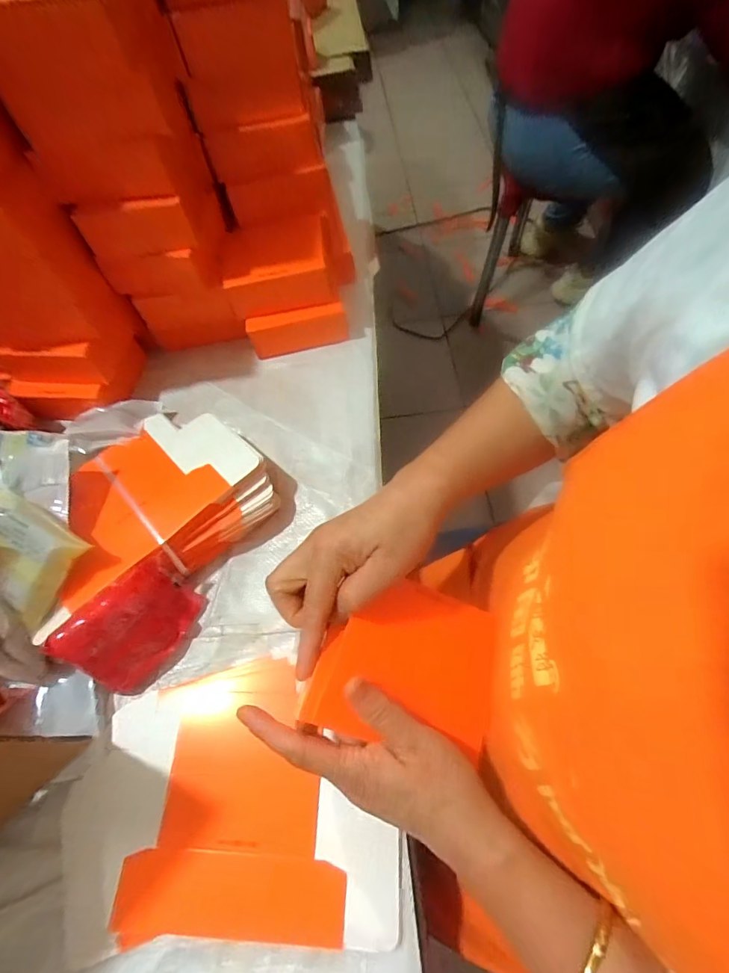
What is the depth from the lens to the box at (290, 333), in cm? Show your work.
Opposite edges: (249, 340), (347, 321)
Actual size across the line of sight: about 13.0 cm
Size in pixels = sqrt((347 - 249)^2 + (340 - 321)^2) = 100 px
Focal length: about 440 px
Depth = focal length * actual size / size in pixels = 440 * 13.0 / 100 = 57.2 cm
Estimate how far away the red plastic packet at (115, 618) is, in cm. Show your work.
Opposite edges: (73, 668), (174, 568)
Actual size across the line of sight: about 12.6 cm
Size in pixels = sqrt((174 - 73)^2 + (668 - 568)^2) = 142 px
Depth = focal length * actual size / size in pixels = 440 * 12.6 / 142 = 39.0 cm
